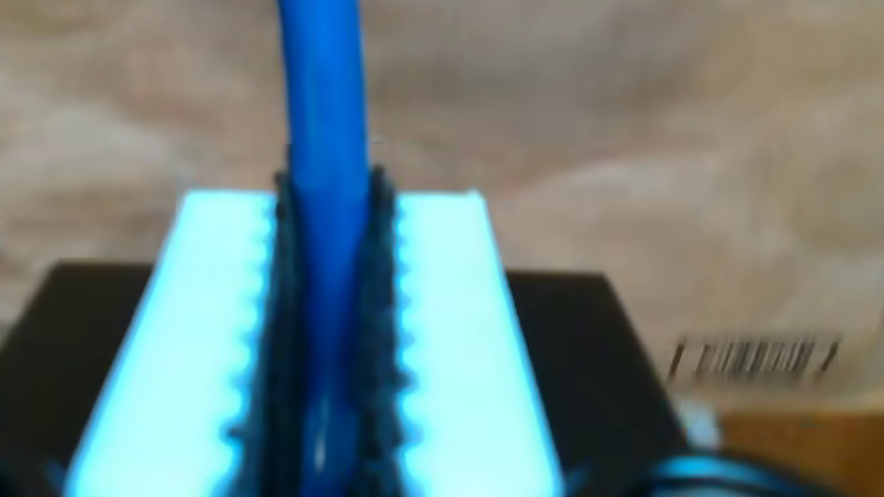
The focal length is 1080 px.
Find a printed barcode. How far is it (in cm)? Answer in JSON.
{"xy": [734, 361], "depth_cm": 59.0}
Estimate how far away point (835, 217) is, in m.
0.516
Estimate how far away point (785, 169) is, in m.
0.497
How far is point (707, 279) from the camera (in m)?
0.547
